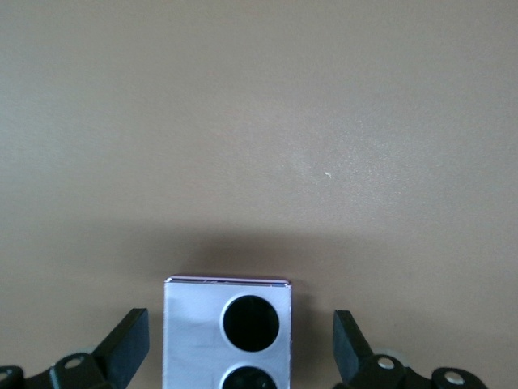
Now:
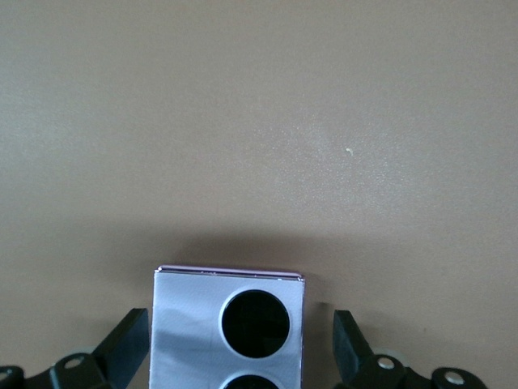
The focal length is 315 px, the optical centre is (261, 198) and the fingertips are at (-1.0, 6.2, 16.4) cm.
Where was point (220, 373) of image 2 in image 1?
[222, 365]
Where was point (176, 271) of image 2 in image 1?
[183, 280]
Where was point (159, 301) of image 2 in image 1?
[170, 307]
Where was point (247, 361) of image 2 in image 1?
[245, 355]
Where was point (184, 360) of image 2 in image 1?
[191, 355]
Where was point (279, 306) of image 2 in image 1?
[270, 308]
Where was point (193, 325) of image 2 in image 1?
[198, 326]
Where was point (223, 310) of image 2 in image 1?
[223, 313]
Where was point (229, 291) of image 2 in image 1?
[228, 297]
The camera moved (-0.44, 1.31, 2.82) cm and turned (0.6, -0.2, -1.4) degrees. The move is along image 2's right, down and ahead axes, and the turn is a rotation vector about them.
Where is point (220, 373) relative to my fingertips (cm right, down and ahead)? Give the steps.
Same point in image 1: (222, 365)
Lens distortion: small
Corrected for the turn = (222, 365) rotated by (-0.6, 0.2, 1.4) degrees = (219, 368)
Parallax in y = 368 - 373 = -5 px, too small to triangulate
Estimated depth ≈ 14.9 cm
Right of the camera = (x - centre x) × depth / focal length = (220 - 261) × 14.9 / 315 = -1.9 cm
Down from the camera = (y - centre y) × depth / focal length = (373 - 198) × 14.9 / 315 = 8.3 cm
From the fingertips = (right, down, depth) - fingertips = (-1.9, 8.3, 14.9) - (-1.0, 6.2, 16.4) = (-0.9, 2.1, -1.5) cm
Would closing now pinch that exact spot? no
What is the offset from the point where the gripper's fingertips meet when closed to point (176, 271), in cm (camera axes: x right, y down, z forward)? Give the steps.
Same point in image 1: (183, 280)
Lens distortion: small
Corrected for the turn = (183, 280) rotated by (-0.6, 0.2, 1.4) degrees = (182, 282)
Parallax in y = 282 - 271 = 11 px
Pixels from centre = 282 - 198 = 84 px
Depth = (focal length × move down - pixels from centre × move ahead) / parallax = (315 × 1.31 - 84 × 2.82) / 11 = (412.65 - 236.88) / 11 = 175.77 / 11 = 16.0 cm
Right of the camera = (x - centre x) × depth / focal length = (176 - 261) × 16.0 / 315 = -4.3 cm
Down from the camera = (y - centre y) × depth / focal length = (271 - 198) × 16.0 / 315 = 3.7 cm
From the fingertips = (right, down, depth) - fingertips = (-4.3, 3.7, 16.0) - (-1.0, 6.2, 16.4) = (-3.3, -2.5, -0.4) cm
Would closing now pinch that exact spot? no
